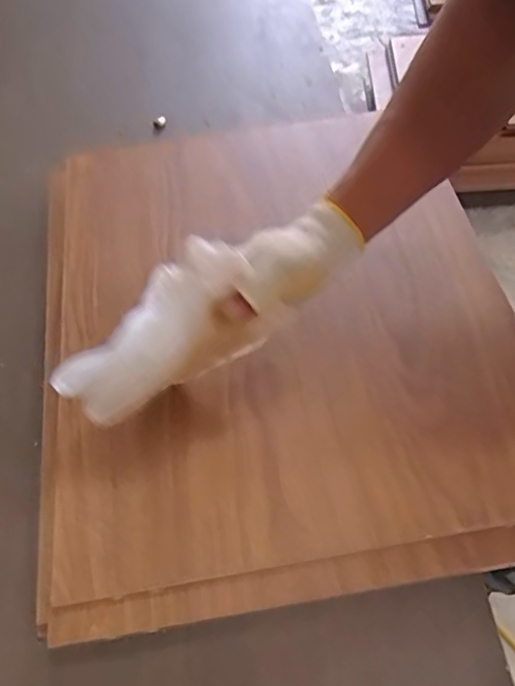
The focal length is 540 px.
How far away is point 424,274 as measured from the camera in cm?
59.1

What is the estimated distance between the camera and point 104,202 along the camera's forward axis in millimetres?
686

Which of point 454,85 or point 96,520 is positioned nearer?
point 454,85

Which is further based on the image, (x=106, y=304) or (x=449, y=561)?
(x=106, y=304)

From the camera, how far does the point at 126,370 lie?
1.308ft

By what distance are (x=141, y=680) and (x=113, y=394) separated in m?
0.256

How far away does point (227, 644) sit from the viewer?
0.454 meters

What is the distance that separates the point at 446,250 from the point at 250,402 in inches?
10.98

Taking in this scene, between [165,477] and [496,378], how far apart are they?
0.326 meters

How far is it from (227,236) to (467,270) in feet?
0.931

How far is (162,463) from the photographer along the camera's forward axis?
493mm

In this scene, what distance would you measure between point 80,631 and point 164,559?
86 mm

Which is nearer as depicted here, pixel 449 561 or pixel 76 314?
pixel 449 561

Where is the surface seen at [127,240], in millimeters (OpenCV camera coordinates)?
(-152, -118, 654)

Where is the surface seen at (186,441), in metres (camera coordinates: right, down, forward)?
(-0.065, 0.092, 0.501)

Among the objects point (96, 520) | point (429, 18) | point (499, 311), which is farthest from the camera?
point (429, 18)

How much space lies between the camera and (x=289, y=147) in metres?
0.731

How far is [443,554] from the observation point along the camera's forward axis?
0.442 m

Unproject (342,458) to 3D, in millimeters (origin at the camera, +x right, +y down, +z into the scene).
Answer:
(77, 104, 482)

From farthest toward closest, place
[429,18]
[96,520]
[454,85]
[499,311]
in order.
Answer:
[429,18]
[499,311]
[96,520]
[454,85]

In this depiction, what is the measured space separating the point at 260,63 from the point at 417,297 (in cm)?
56.5

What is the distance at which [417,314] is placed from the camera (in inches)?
22.27

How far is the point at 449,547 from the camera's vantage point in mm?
443
